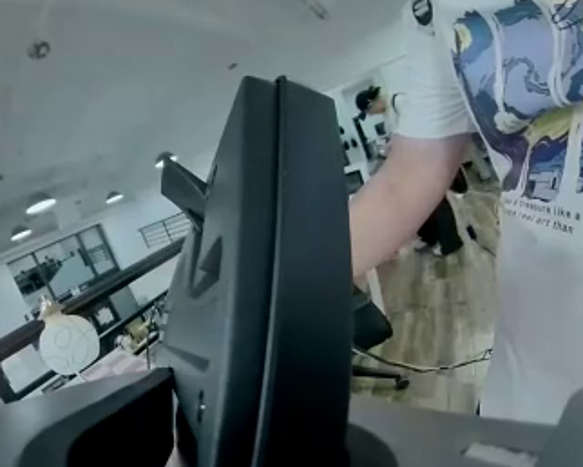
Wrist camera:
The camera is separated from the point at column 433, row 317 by 1.823 meters.
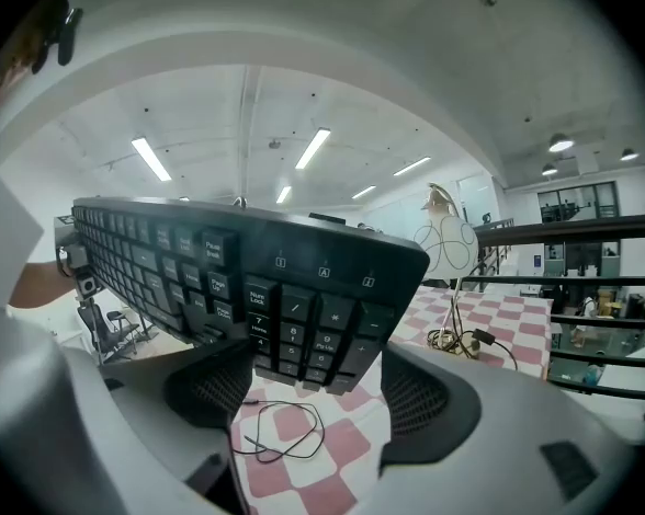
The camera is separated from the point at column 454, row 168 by 4.044 meters.
